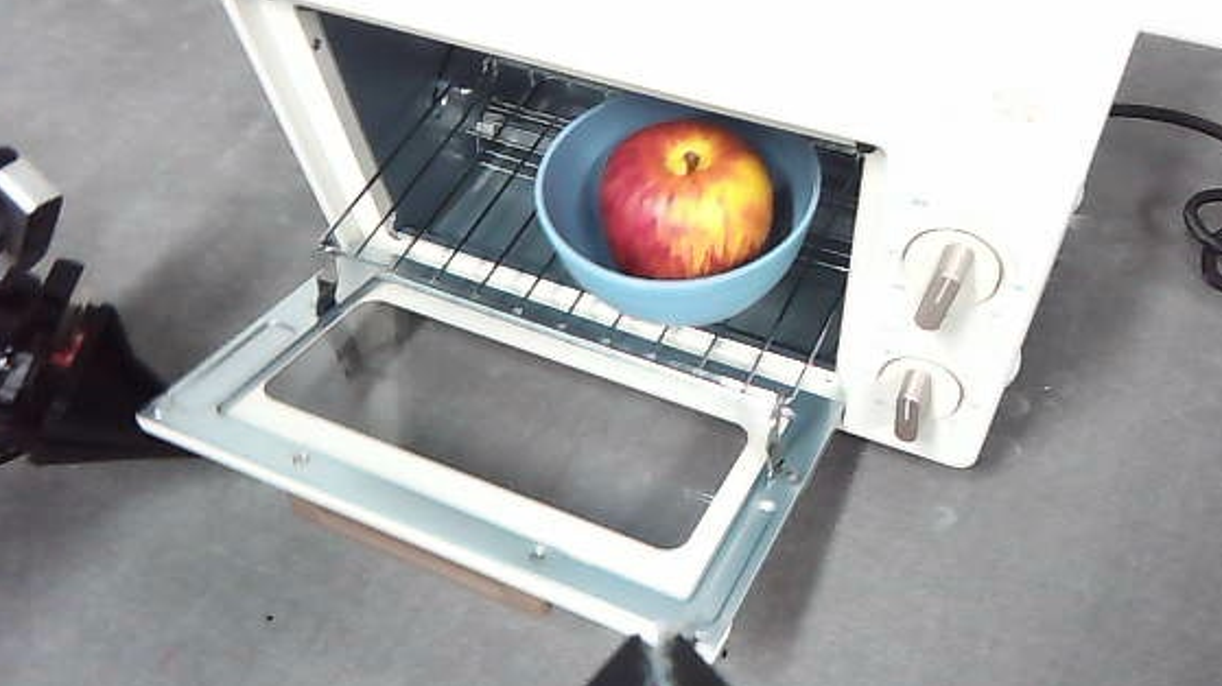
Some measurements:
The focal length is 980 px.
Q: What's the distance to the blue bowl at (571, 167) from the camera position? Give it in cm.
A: Somewhere near 43.0 cm.
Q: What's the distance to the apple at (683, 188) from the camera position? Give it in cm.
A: Somewhere near 39.6 cm.
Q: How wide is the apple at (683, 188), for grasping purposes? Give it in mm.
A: Somewhere near 72 mm.
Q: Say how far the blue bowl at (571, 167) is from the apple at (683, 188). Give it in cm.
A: approx 6.2 cm
